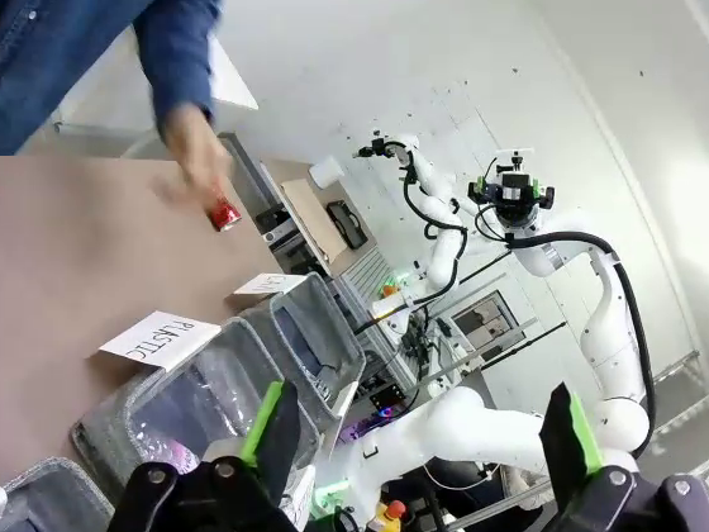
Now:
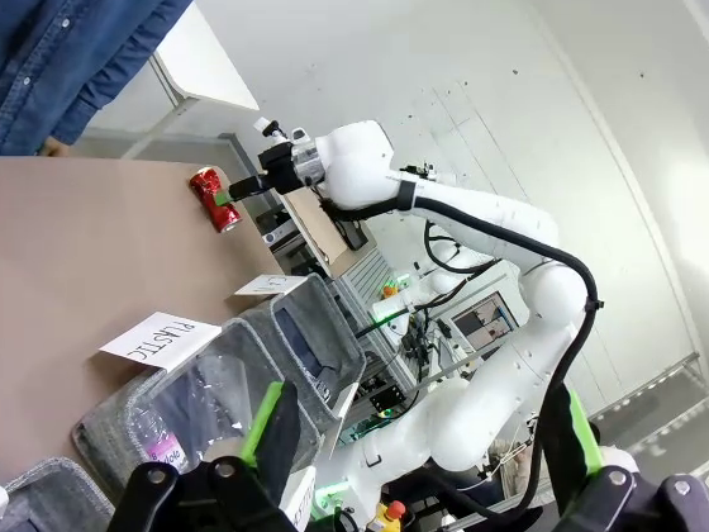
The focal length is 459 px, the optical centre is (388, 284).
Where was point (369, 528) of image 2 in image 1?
[369, 527]
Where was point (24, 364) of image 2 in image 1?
[23, 363]
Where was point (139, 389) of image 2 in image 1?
[138, 388]
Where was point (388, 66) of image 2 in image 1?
[387, 65]
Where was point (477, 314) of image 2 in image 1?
[477, 313]
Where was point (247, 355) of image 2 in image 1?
[247, 354]
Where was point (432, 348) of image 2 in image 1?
[432, 347]
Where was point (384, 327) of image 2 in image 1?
[383, 325]
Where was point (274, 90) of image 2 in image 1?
[273, 89]
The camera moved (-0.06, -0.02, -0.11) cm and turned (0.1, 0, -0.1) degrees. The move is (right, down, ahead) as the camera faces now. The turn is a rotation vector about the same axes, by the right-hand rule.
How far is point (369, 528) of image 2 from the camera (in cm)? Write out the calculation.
In image 1: (369, 527)
Lens distortion: too large to triangulate
Depth ≈ 95.4 cm
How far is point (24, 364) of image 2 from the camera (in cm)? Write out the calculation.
In image 1: (23, 363)
Lens distortion: too large to triangulate
Depth ≈ 35.1 cm
